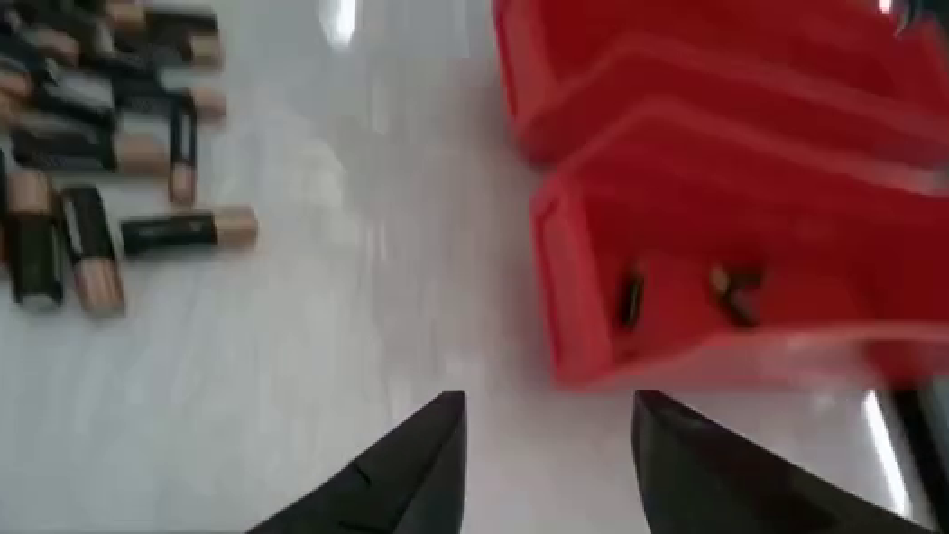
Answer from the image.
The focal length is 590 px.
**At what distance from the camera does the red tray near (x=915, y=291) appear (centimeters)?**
38.1 cm

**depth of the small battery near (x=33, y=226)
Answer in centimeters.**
20.2 cm

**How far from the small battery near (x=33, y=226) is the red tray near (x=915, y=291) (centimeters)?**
47.3 cm

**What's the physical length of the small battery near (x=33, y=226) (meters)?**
0.051 m

